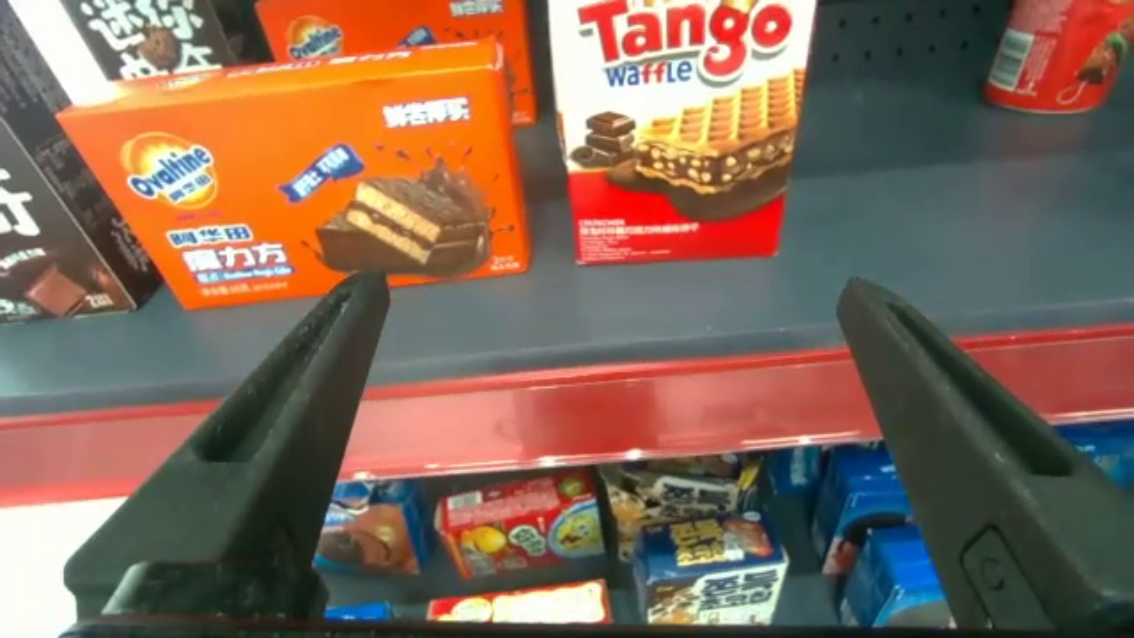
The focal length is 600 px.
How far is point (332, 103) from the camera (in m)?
0.234
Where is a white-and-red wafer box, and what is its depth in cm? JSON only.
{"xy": [683, 123], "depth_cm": 24.5}
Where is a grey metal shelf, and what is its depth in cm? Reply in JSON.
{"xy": [745, 291], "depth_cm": 26.8}
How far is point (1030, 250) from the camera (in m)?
0.276
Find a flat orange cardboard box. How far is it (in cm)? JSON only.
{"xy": [303, 178], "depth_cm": 25.4}
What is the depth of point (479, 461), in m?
0.250
